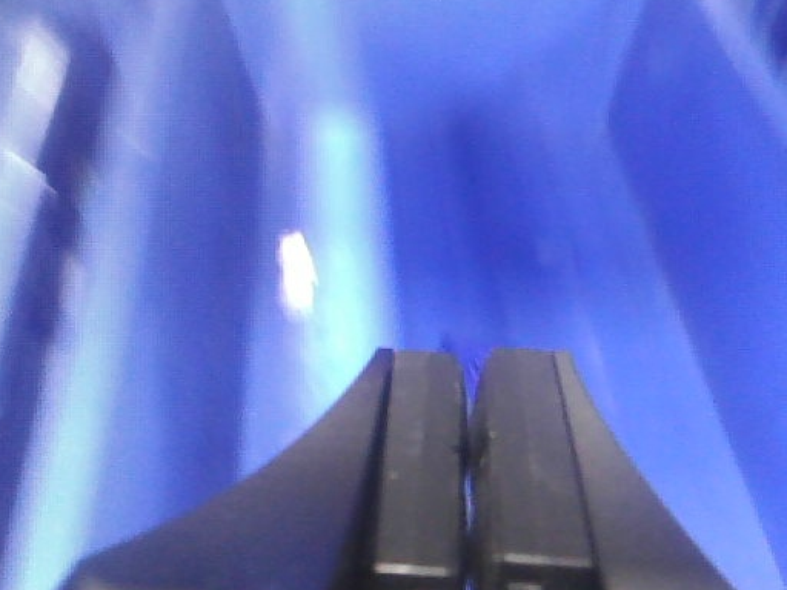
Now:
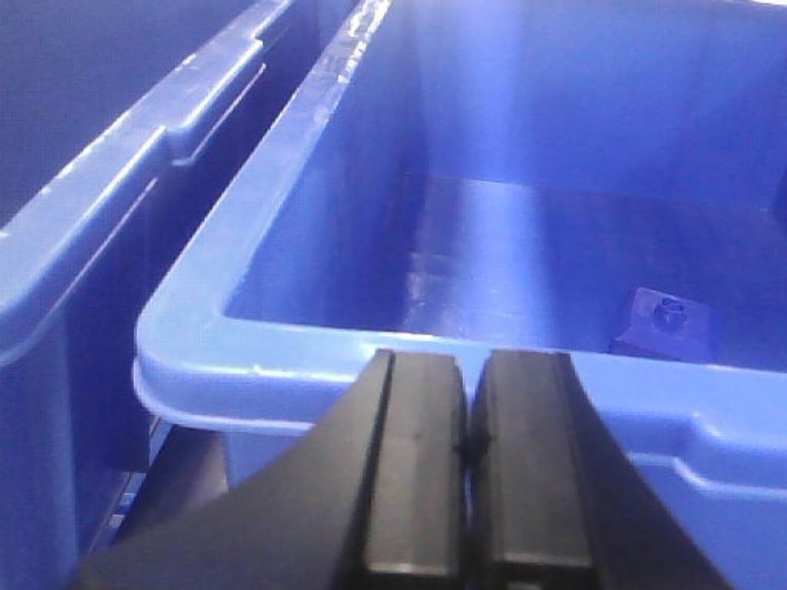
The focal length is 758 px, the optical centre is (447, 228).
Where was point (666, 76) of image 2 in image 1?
[496, 7]
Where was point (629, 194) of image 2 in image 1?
[471, 116]
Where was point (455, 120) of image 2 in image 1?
[286, 66]
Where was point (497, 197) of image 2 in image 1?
[340, 139]
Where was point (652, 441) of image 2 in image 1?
out of view
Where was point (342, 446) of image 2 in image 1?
on the gripper
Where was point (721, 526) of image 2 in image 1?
out of view
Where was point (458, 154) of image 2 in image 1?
[295, 96]
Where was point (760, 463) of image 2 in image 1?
out of view
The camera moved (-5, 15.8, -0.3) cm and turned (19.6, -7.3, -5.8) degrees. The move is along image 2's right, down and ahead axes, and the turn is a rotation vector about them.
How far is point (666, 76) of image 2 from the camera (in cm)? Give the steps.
Match in image 1: (496, 7)
Lens distortion: small
Corrected for the turn = (496, 7) rotated by (-19.6, 7.3, 5.8) degrees = (600, 282)
Disparity in y = 282 - 76 = 206 px
Pixels from centre = 282 - 228 = 54 px
Depth = (focal length * move down - pixels from centre * move ahead) / disparity = (758 * 15.8 - 54 * (-0.3)) / 206 = (11976.4 - (-16.2)) / 206 = 11992.6 / 206 = 58.2 cm
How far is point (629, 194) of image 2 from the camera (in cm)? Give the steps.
Match in image 1: (471, 116)
Lens distortion: small
Corrected for the turn = (471, 116) rotated by (-19.6, 7.3, 5.8) degrees = (568, 386)
Disparity in y = 386 - 194 = 192 px
Pixels from centre = 386 - 228 = 158 px
Depth = (focal length * move down - pixels from centre * move ahead) / disparity = (758 * 15.8 - 158 * (-0.3)) / 192 = (11976.4 - (-47.4)) / 192 = 12023.8 / 192 = 62.6 cm
